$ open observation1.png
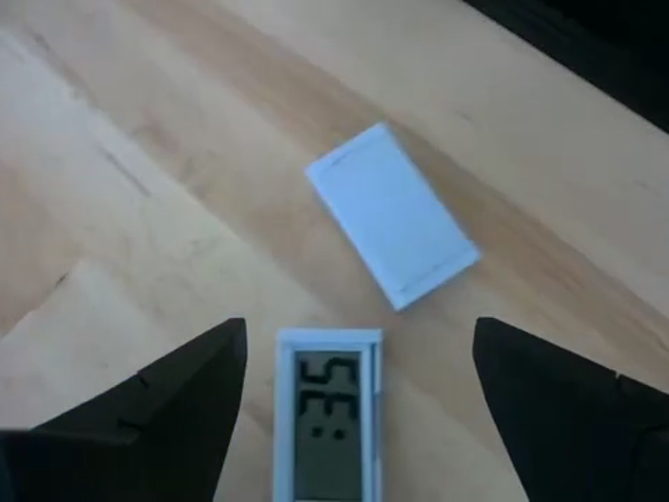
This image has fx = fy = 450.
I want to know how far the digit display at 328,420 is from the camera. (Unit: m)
0.144
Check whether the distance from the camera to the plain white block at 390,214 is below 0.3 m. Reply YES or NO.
YES
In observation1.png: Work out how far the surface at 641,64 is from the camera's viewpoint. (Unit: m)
0.182
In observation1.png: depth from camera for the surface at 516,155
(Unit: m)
0.176
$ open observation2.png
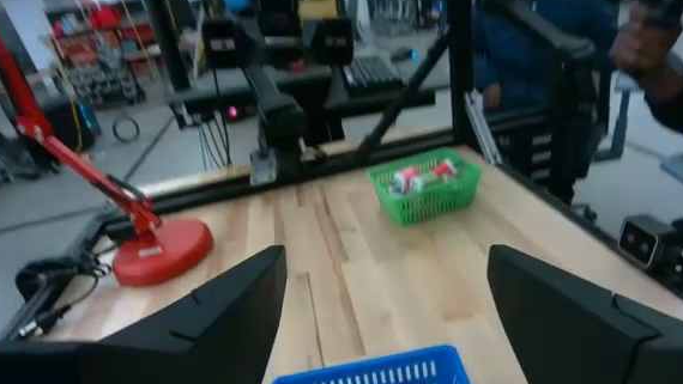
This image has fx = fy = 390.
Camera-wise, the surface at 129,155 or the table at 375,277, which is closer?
table at 375,277
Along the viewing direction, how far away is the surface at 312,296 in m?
0.479
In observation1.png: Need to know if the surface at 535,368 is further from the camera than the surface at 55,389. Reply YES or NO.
NO
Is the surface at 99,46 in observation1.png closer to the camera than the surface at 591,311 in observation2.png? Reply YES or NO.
NO
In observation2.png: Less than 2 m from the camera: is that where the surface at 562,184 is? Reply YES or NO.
YES
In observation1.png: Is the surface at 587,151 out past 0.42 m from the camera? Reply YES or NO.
NO
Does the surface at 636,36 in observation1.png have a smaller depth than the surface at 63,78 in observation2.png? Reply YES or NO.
YES
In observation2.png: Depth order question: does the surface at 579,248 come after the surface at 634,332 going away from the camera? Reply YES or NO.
YES
